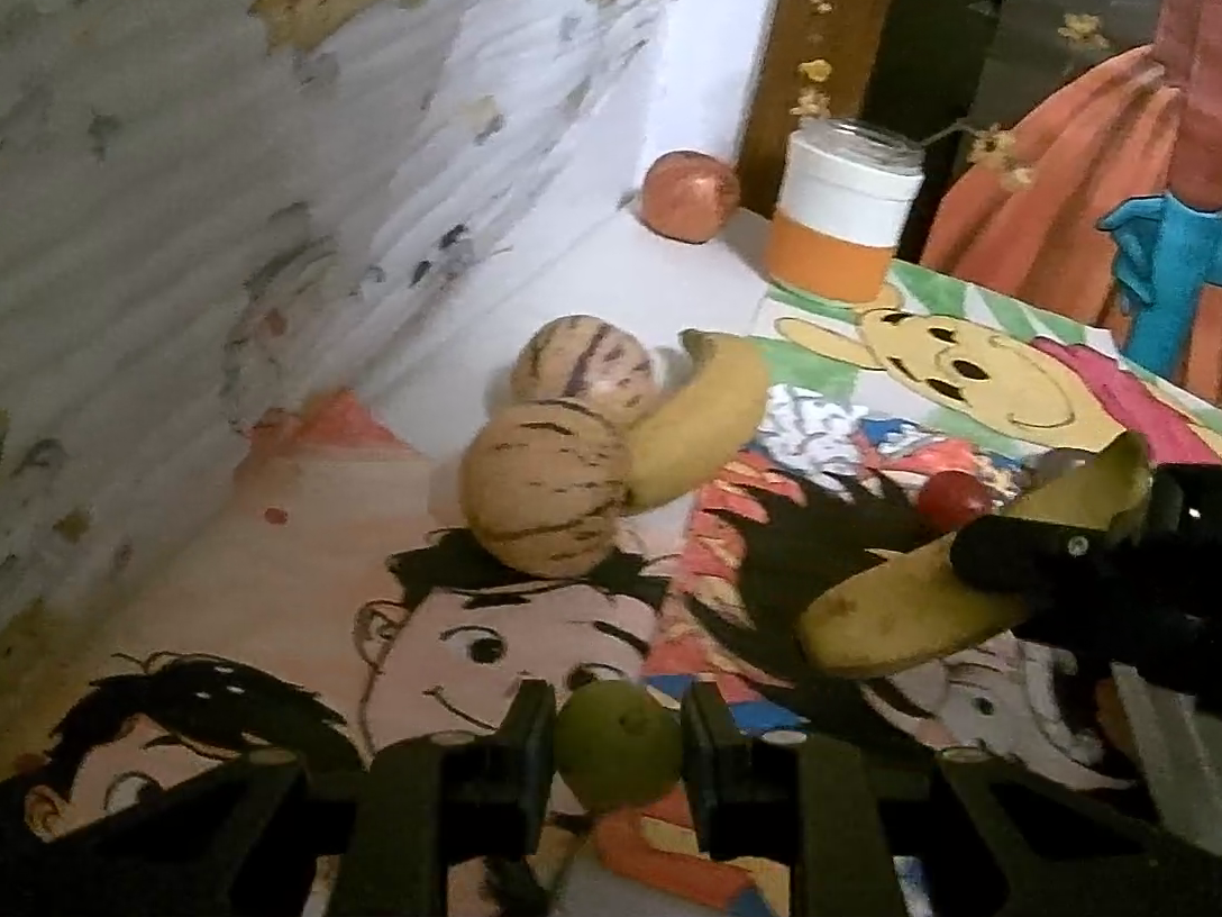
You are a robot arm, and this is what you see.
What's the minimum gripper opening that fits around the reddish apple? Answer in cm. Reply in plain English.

Around 6.3 centimetres across.

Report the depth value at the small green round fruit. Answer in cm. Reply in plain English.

About 13.3 centimetres from the camera.

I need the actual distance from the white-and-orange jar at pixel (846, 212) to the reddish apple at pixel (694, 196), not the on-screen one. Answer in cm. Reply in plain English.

Somewhere around 10.1 centimetres.

